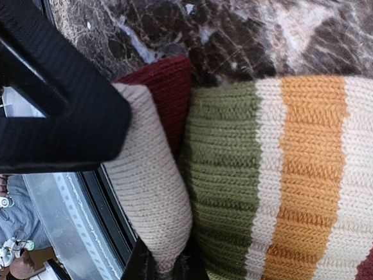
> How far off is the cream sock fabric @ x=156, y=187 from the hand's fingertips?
3 cm
